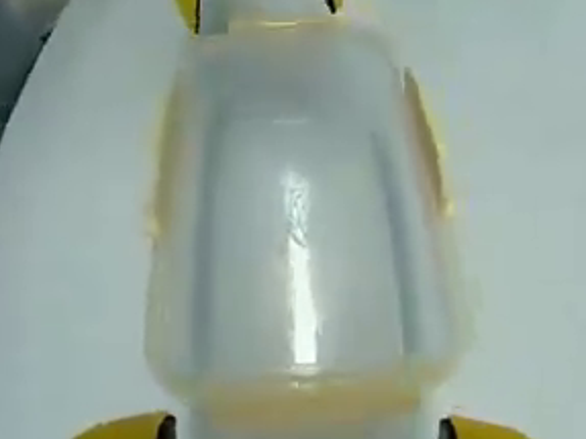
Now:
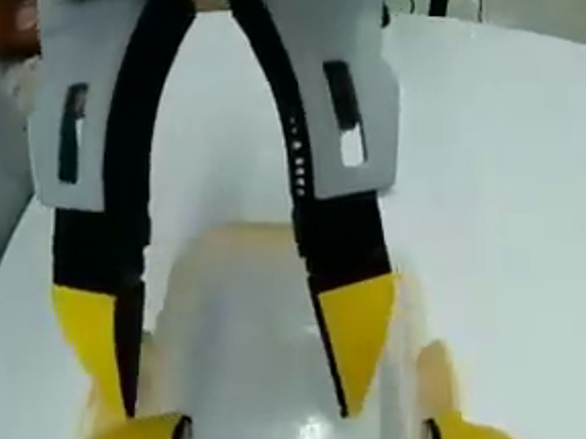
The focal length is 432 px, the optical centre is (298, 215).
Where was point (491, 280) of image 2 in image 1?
[463, 85]
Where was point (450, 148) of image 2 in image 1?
out of view
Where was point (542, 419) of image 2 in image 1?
[530, 195]
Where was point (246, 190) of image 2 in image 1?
[232, 32]
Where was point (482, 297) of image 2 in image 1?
[457, 96]
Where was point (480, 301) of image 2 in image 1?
[456, 99]
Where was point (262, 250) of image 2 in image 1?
[253, 72]
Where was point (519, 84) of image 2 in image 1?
out of view
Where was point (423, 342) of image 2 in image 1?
[410, 129]
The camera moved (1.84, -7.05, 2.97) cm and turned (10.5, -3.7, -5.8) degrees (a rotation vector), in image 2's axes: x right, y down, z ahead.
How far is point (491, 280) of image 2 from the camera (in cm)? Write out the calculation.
In image 1: (463, 85)
Lens distortion: too large to triangulate
Depth by eye ≈ 25.9 cm
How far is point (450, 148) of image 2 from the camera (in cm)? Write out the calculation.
In image 1: out of view, so can't triangulate
Depth by eye ≈ 34.1 cm
